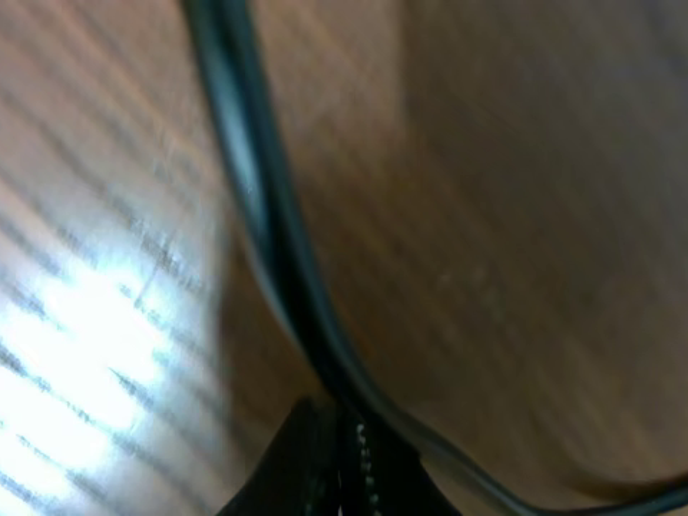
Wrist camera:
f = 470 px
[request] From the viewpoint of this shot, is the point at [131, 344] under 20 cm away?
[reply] Yep.
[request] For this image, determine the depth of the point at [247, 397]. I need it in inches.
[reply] 3.8 in.
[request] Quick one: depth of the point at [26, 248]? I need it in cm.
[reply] 8.7 cm.
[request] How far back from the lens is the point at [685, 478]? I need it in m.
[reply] 0.122 m.
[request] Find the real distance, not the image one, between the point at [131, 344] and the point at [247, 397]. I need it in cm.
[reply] 2.6 cm.
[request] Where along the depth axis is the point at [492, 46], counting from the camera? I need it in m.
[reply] 0.090 m.
